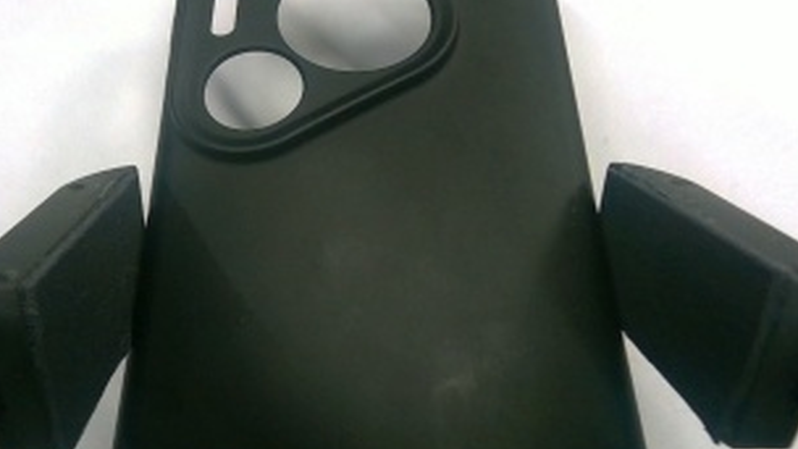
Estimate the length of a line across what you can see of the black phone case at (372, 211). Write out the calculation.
True size ≈ 6.8 cm
Edges: (150, 211), (594, 211)
Size in pixels = 594 - 150 = 444 px
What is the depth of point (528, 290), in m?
0.081
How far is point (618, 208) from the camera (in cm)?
8.6
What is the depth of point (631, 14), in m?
0.148
